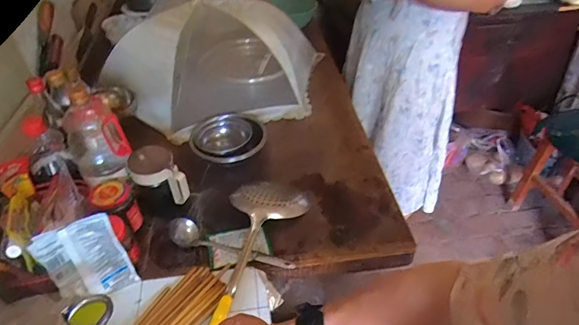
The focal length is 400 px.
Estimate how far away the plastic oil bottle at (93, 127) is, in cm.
78.5
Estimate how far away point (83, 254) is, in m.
0.65
